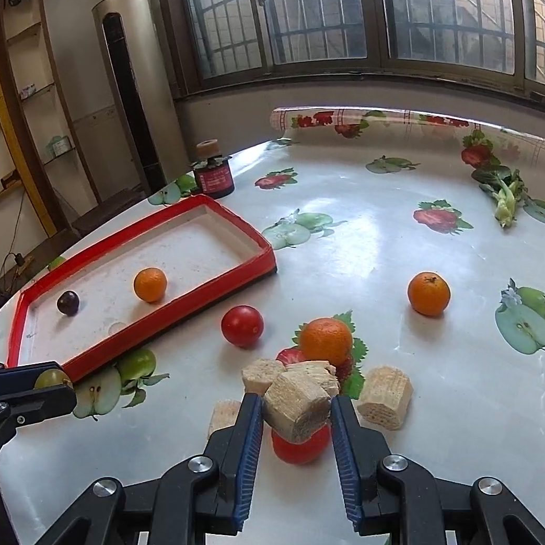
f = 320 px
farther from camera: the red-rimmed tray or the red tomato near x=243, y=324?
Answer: the red-rimmed tray
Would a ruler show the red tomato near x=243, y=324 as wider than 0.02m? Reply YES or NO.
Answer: YES
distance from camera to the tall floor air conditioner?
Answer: about 1.345m
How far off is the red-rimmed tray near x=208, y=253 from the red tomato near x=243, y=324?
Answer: about 0.149m
